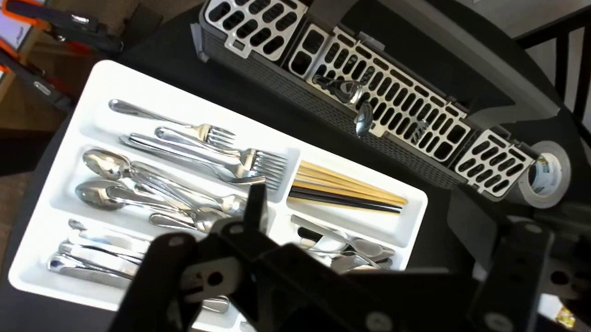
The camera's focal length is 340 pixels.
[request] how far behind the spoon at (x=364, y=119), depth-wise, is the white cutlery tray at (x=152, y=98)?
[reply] 8.1 centimeters
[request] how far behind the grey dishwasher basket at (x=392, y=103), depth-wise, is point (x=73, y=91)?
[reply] 68.3 centimeters
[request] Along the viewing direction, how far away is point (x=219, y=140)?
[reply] 47.9 centimeters
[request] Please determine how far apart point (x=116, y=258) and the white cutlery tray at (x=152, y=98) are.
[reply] 21.8 centimeters
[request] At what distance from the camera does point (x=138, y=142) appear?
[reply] 45.2 centimeters
